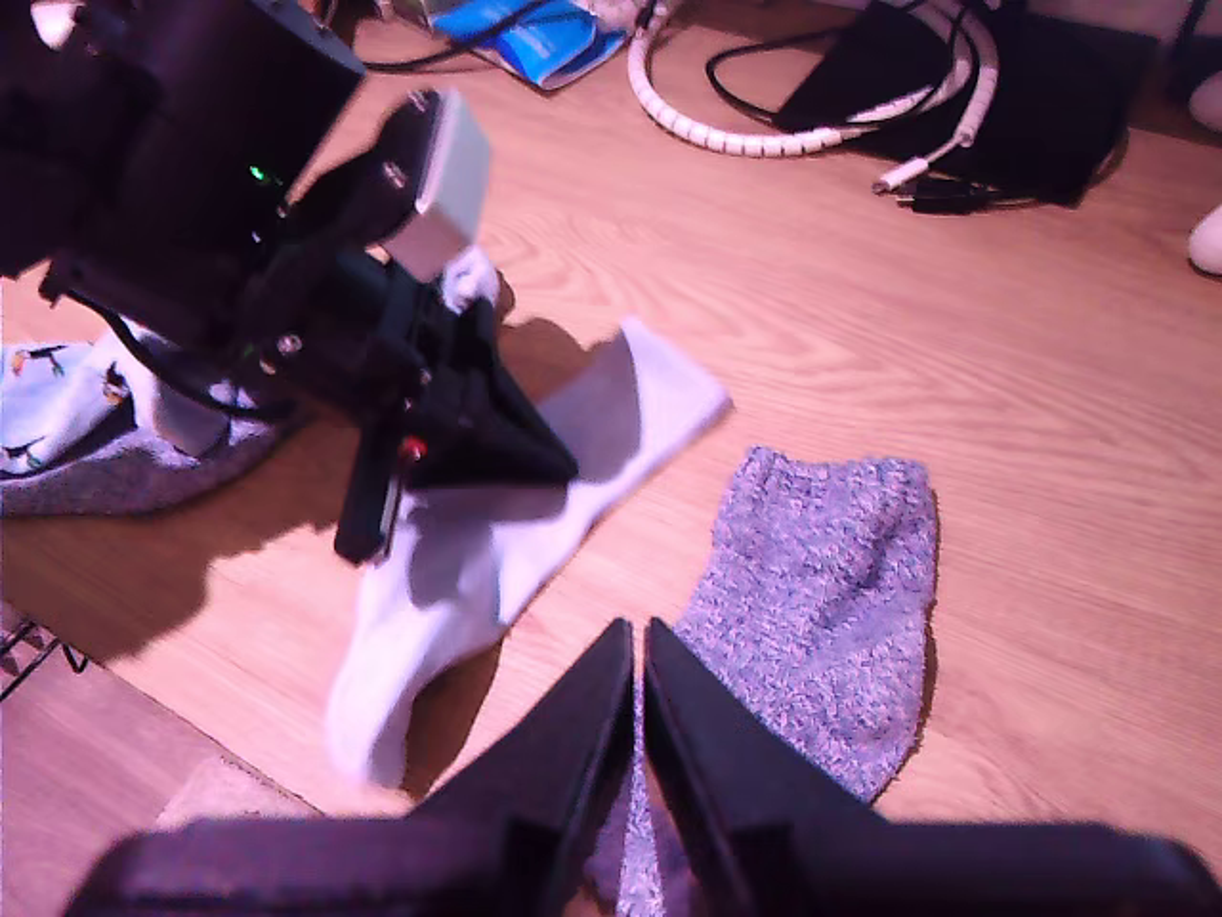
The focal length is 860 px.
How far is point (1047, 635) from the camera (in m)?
0.326
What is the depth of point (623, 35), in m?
0.603
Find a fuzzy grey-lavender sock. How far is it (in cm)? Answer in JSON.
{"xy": [804, 616], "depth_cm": 32.5}
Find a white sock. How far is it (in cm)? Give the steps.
Position in the image: (472, 553)
Edge pixels: (327, 725), (662, 341)
Size in the image = √((662 − 327)² + (725 − 341)²) = 510 px
Real size ≈ 23.2 cm
Distance from the camera = focal length × real size / size in the image = 860 × 23.2 / 510 = 39.1 cm
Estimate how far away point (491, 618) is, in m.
0.345
